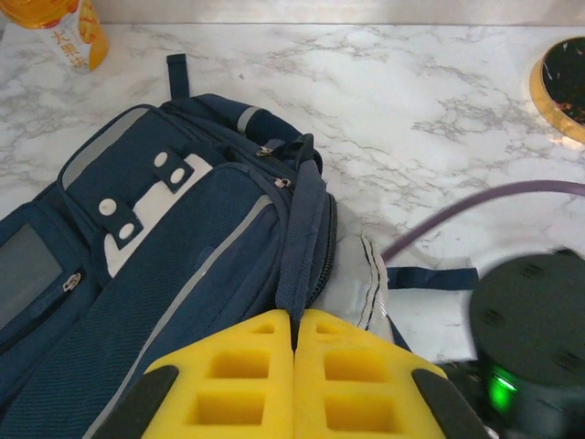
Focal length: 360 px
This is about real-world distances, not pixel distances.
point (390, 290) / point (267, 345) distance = 33.1cm.
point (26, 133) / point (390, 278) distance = 46.8cm.
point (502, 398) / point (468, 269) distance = 24.7cm.
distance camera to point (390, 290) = 38.0cm.
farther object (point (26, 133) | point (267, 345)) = Point (26, 133).
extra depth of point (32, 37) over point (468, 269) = 11.9cm.
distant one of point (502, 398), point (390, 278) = Point (390, 278).
